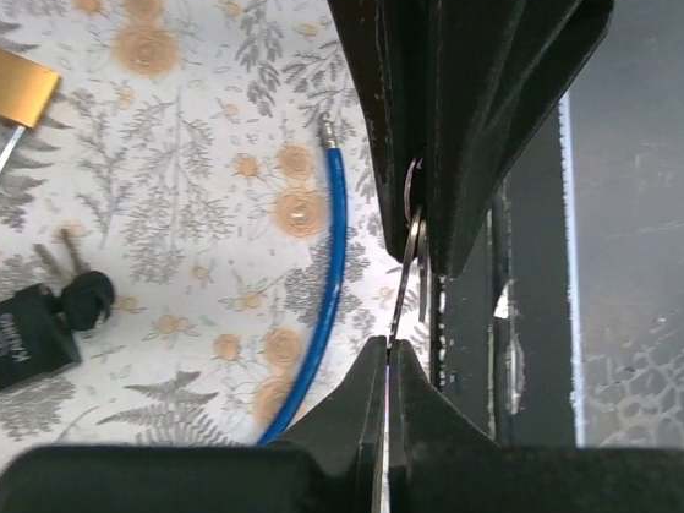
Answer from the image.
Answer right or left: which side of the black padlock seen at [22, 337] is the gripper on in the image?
Right.
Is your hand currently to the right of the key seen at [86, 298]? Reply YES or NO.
YES.
